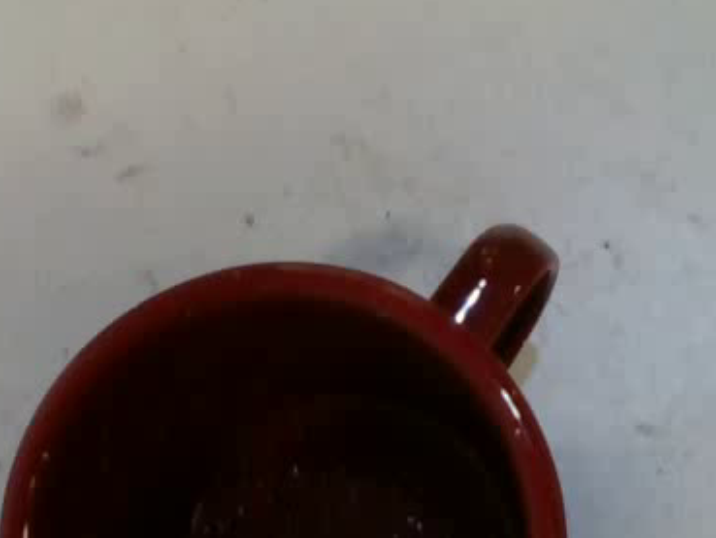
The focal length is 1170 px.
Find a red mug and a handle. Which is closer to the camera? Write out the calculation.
Red mug: at (321, 424), depth ~ 28.8 cm
Handle: at (497, 288), depth ~ 23.6 cm
Compare the depths: 23.6 < 28.8
Answer: handle
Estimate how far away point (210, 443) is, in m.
0.277
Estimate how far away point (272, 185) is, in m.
0.307
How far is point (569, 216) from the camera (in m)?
0.290
